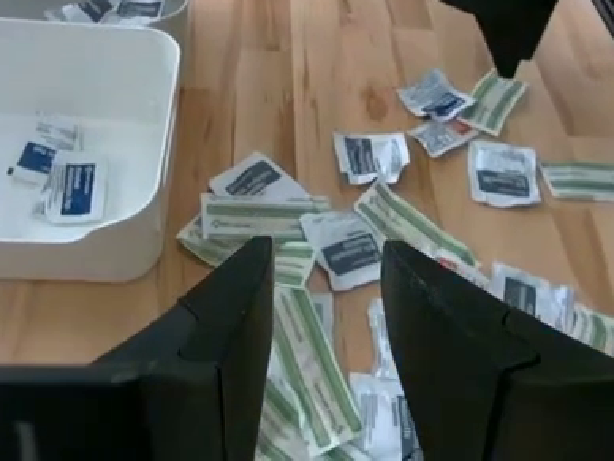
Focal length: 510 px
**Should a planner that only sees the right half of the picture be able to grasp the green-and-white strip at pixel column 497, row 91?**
yes

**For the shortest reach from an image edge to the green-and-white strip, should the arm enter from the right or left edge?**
right

